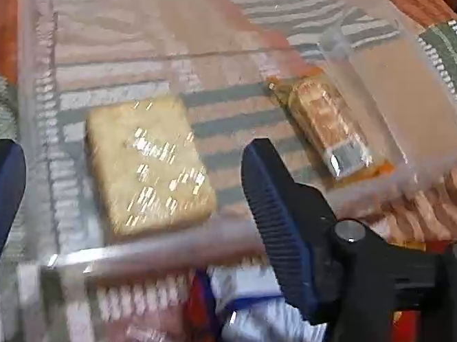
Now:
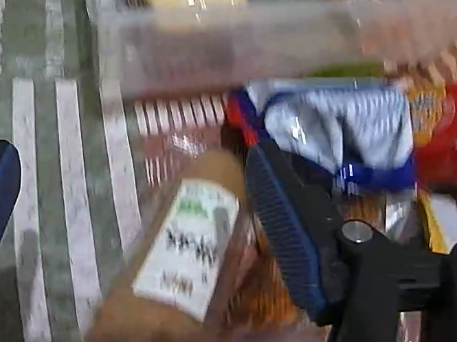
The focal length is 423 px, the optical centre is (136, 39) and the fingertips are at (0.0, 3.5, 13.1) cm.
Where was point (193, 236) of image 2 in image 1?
out of view
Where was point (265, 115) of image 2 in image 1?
[223, 320]
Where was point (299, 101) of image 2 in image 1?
[257, 314]
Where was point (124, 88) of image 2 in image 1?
[86, 272]
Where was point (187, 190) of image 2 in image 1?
out of view
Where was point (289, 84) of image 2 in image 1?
[250, 285]
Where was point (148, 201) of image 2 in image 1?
out of view
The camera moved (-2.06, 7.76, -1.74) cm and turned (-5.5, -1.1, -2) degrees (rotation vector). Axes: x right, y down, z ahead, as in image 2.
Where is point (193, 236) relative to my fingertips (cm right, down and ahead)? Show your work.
In image 1: out of view, so can't triangulate
Depth ≈ 13.7 cm
Right of the camera ≈ 2.0 cm
Down from the camera ≈ 7.0 cm
From the fingertips = (right, down, depth) − fingertips = (2.0, 7.0, 13.7) − (0.0, 3.5, 13.1) = (2.0, 3.5, 0.6) cm
Would the fingertips close on that exact spot? no
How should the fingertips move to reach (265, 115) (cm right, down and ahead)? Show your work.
In image 1: (223, 320)
Lens distortion: too large to triangulate
Depth ≈ 18.1 cm
Right of the camera ≈ 5.8 cm
Down from the camera ≈ 3.4 cm
From the fingertips = (right, down, depth) − fingertips = (5.8, 3.4, 18.1) − (0.0, 3.5, 13.1) = (5.8, -0.1, 5.0) cm
Would the fingertips close on that exact spot? no
